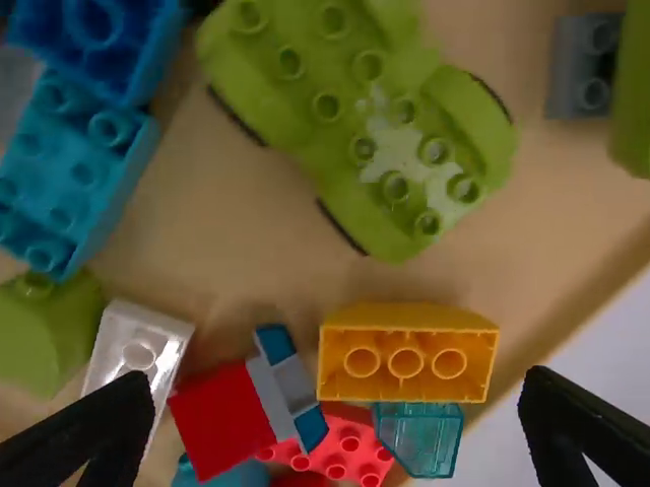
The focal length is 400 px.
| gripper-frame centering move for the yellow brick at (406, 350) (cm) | right by 2.8, then down by 3.2 |
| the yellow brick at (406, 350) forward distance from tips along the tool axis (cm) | 5.2 |
